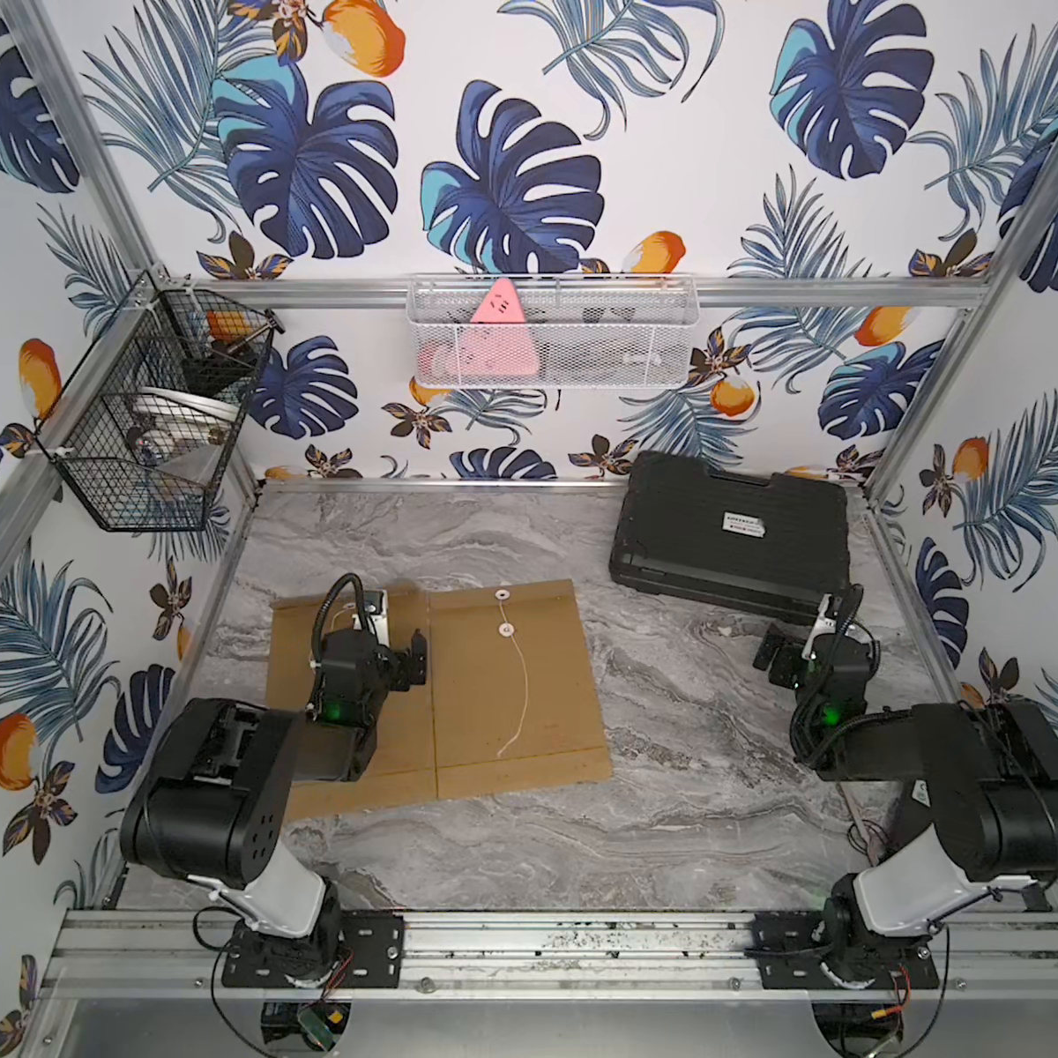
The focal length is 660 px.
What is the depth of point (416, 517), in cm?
119.8
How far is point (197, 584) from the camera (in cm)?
111.0
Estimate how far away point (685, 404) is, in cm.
114.4
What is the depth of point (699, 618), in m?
1.059
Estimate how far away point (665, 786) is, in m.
0.890
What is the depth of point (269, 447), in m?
1.226
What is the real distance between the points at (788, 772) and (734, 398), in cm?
61.4
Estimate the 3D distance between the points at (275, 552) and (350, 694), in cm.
50.5
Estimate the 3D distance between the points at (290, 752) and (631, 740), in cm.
54.0
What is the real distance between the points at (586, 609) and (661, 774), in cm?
28.3
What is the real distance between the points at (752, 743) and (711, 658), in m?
0.142
